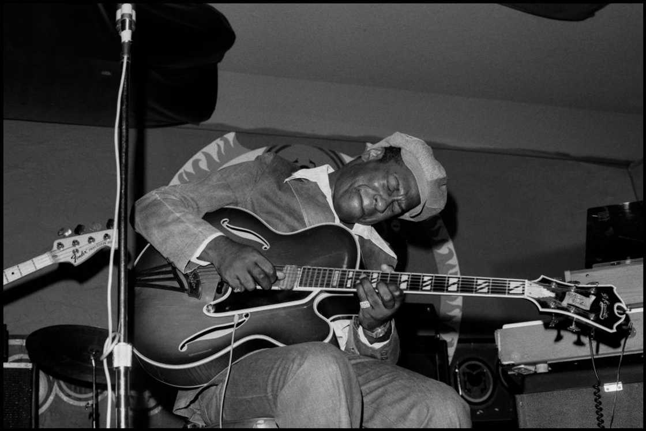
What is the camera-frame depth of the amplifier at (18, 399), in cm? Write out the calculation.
Opposite edges: (18, 363), (17, 428)
Physical size parallel to the image plane ≈ 28.5 cm
Size in the image = √((18 − 17)² + (428 − 363)²) = 65 px
Focal length ≈ 650 px
Depth = focal length × physical size / size in the image = 650 × 28.5 / 65 = 285.0 cm
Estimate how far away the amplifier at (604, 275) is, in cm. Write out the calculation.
Opposite edges: (564, 278), (643, 268)
Physical size parallel to the image plane ≈ 30.5 cm
Size in the image = √((643 − 564)² + (278 − 268)²) = 80 px
Depth = focal length × physical size / size in the image = 650 × 30.5 / 80 = 247.8 cm
